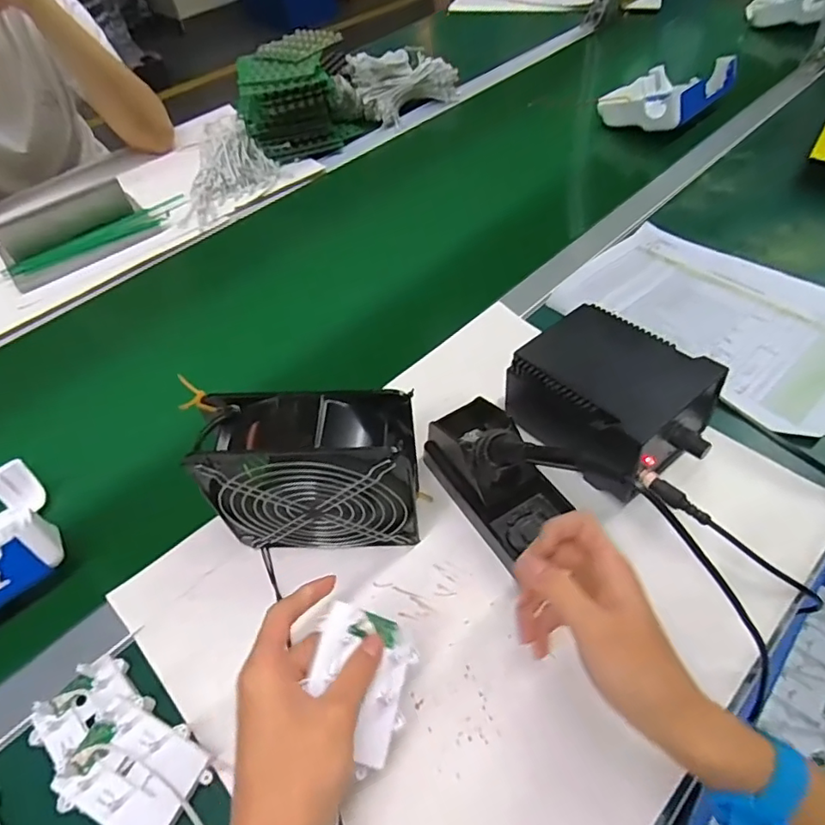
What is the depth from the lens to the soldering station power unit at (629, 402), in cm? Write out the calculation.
Opposite edges: (511, 364), (710, 446)
Real size across the line of sight ≈ 19.4 cm
Size in pixels = √((710 − 511)² + (446 − 364)²) = 215 px
Focal length ≈ 540 px
Distance from the camera = focal length × real size ÷ size in pixels = 540 × 19.4 ÷ 215 = 48.7 cm
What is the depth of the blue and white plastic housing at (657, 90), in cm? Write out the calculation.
Opposite edges: (596, 104), (733, 86)
Real size across the line of sight ≈ 22.5 cm
Size in pixels = √((733 − 596)² + (104 − 86)²) = 138 px
Distance from the camera = focal length × real size ÷ size in pixels = 540 × 22.5 ÷ 138 = 88.0 cm
